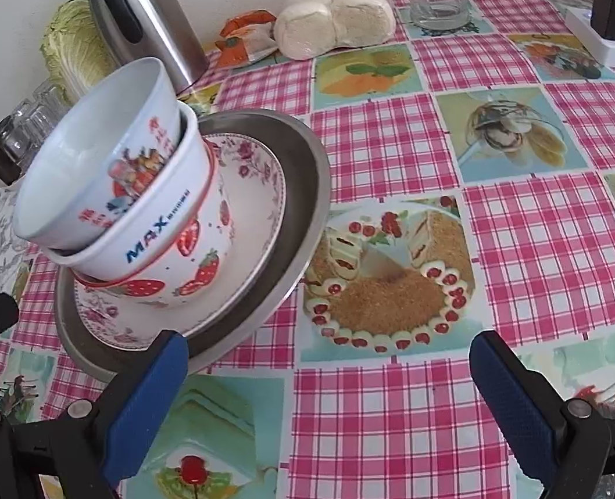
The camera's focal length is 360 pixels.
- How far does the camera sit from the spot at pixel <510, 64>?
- 301 millimetres
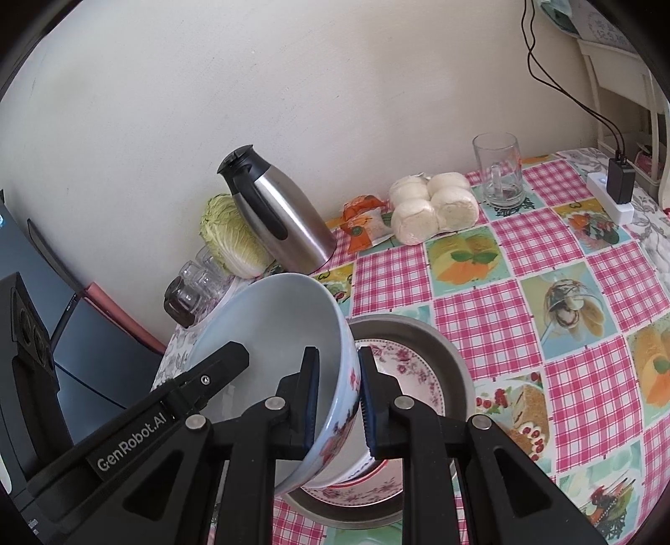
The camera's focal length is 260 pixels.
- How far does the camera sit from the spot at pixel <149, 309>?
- 1151 millimetres
